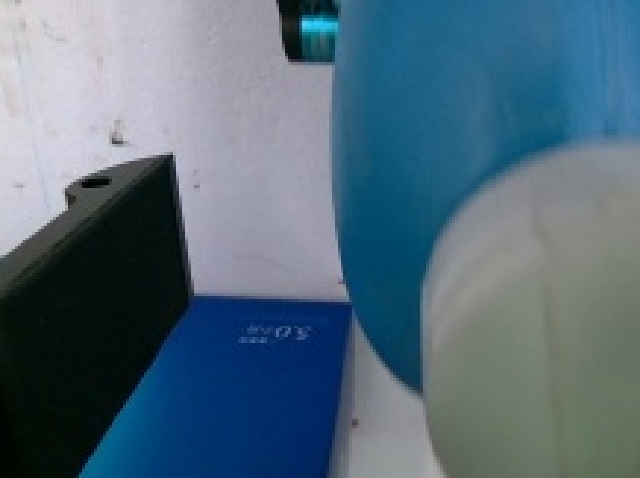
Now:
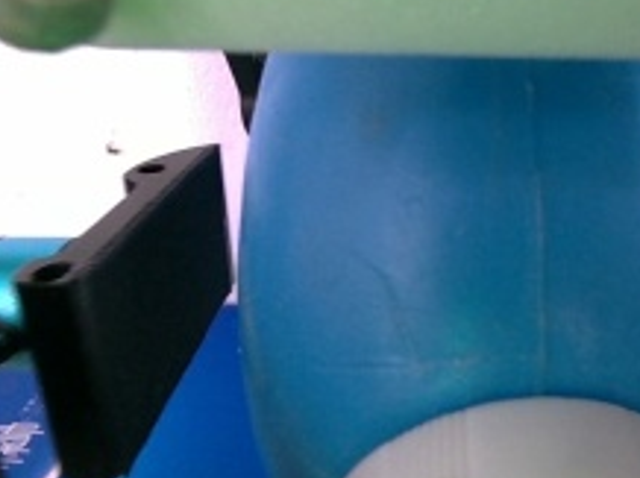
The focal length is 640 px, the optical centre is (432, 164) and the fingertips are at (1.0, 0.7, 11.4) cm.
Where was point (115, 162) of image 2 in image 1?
[117, 153]
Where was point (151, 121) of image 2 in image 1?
[154, 112]
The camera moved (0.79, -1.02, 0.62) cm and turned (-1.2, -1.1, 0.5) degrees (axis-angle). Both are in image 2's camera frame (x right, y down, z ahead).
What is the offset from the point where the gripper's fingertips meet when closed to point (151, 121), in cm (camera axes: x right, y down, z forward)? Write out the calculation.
In image 1: (154, 112)
Lens distortion: small
With the camera's turn undone = (154, 112) rotated by (1.2, 1.1, -0.5) degrees = (167, 101)
Shift in y = 101 − 121 = -20 px
Pixels from centre = 101 − 164 = -63 px
Depth = (focal length × move down − pixels from centre × move ahead) ÷ shift = (640 × (-1.02) − (-63) × 0.62) ÷ (-20) = (-652.8 − (-39.06)) ÷ (-20) = -613.74 ÷ (-20) = 30.7 cm
Right of the camera = (x − centre x) × depth ÷ focal length = (151 − 432) × 30.7 ÷ 640 = -13.5 cm
Down from the camera = (y − centre y) × depth ÷ focal length = (121 − 164) × 30.7 ÷ 640 = -2.1 cm
Offset = (right, down, depth) − fingertips = (-13.5, -2.1, 30.7) − (1.0, 0.7, 11.4) = (-14.5, -2.8, 19.3) cm
Would the fingertips close on that exact spot? no
